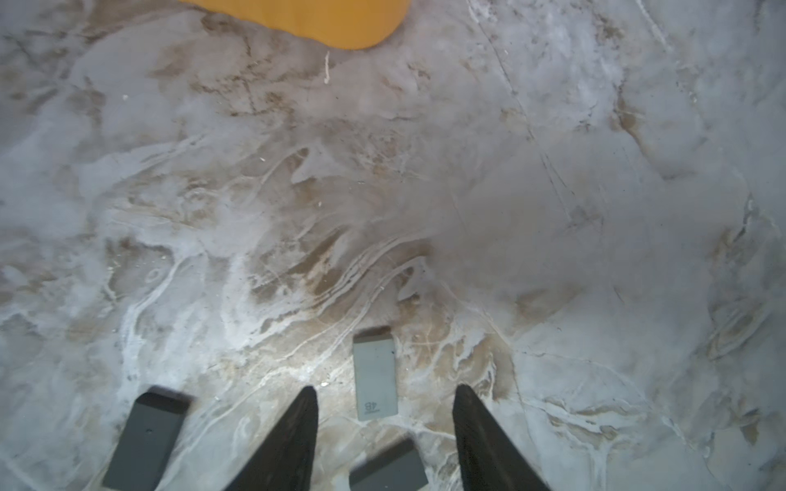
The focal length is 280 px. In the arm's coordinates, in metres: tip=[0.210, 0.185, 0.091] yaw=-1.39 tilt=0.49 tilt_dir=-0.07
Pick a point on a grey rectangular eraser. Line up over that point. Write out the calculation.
Grey rectangular eraser: at (372, 348)
Where the gripper would land: (373, 334)
Error right in the image ≈ -0.001 m
Error up in the image ≈ -0.008 m
Image right, in the arm's axes = (cos(yaw), sin(yaw)) = (cos(-1.39), sin(-1.39)) = (0.180, -0.984)
Image up, in the arm's axes = (-sin(yaw), cos(yaw)) = (0.984, 0.180)
Move = error right × image right + error up × image up = -0.001 × (0.180, -0.984) + (-0.008) × (0.984, 0.180) = (-0.008, 0.000) m
Goal = tip + move = (0.210, 0.185) + (-0.008, 0.000) = (0.202, 0.185) m
Distance to move = √((-0.008)² + 0.000²) = 0.008 m
Lined up before the move (within 0.02 m)? 0.008 < 0.02, so yes
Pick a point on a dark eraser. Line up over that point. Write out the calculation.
Dark eraser: at (156, 416)
Where the gripper would land: (373, 334)
Error right in the image ≈ -0.116 m
Error up in the image ≈ -0.036 m
Image right, in the arm's axes = (cos(yaw), sin(yaw)) = (cos(-1.39), sin(-1.39)) = (0.180, -0.984)
Image up, in the arm's axes = (-sin(yaw), cos(yaw)) = (0.984, 0.180)
Move = error right × image right + error up × image up = -0.116 × (0.180, -0.984) + (-0.036) × (0.984, 0.180) = (-0.056, 0.108) m
Goal = tip + move = (0.210, 0.185) + (-0.056, 0.108) = (0.154, 0.293) m
Distance to move = √((-0.056)² + 0.108²) = 0.122 m
Lined up before the move (within 0.02 m)? 0.122 ≥ 0.02, so no
